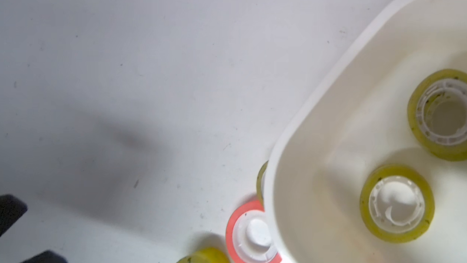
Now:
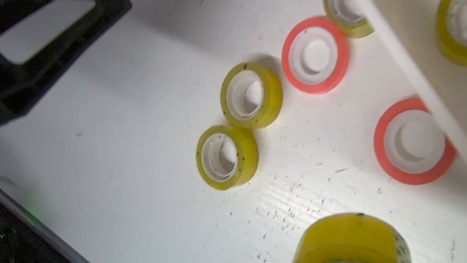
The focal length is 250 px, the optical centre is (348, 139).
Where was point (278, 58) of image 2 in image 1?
[222, 238]
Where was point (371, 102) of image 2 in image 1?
out of view
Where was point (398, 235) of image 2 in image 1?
out of view
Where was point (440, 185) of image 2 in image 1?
out of view
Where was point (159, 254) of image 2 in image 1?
out of view
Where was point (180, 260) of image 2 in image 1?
out of view
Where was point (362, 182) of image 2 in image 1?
out of view
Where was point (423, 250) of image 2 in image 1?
out of view
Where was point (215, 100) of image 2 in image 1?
out of view
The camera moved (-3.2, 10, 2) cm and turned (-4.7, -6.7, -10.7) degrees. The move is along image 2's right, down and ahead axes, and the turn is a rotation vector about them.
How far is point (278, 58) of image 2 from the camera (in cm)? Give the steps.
Same point in image 1: (222, 238)
Lens distortion: small, but non-square pixels can throw off triangulation
Depth by eye ≈ 20.3 cm
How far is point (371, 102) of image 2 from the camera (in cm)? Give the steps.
Same point in image 1: out of view, so can't triangulate
Depth by eye ≈ 18.2 cm
